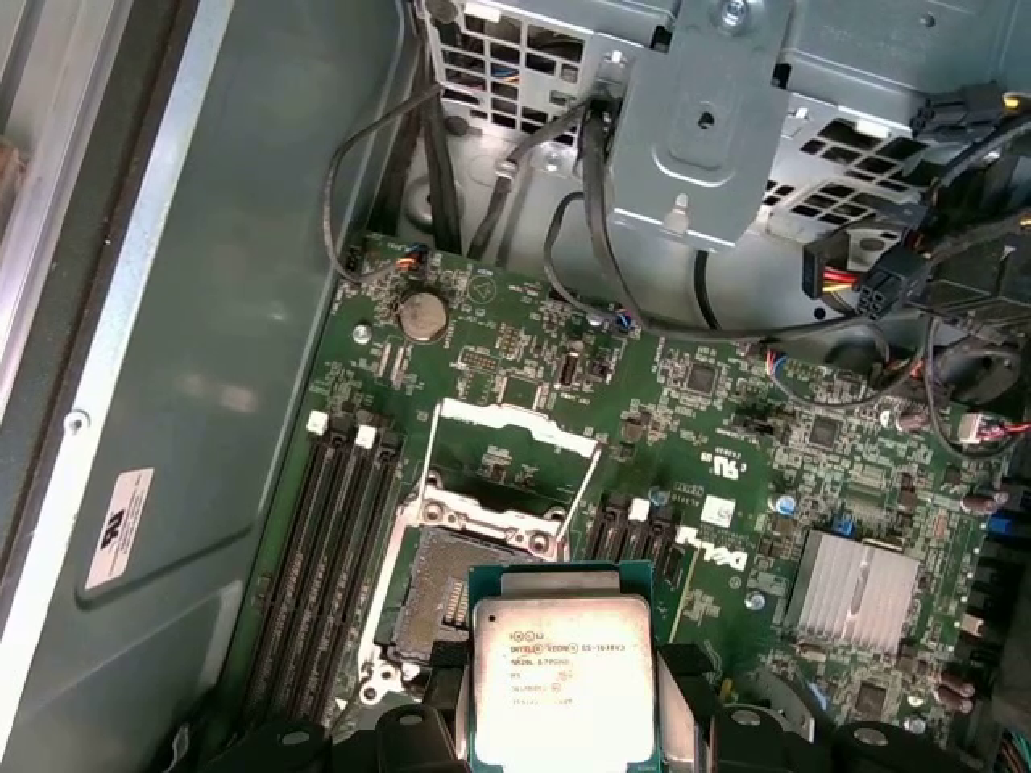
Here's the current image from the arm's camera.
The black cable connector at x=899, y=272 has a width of 1.4 cm.
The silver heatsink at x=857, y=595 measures 4.7 cm across.
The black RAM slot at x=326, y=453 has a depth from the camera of 26.9 cm.
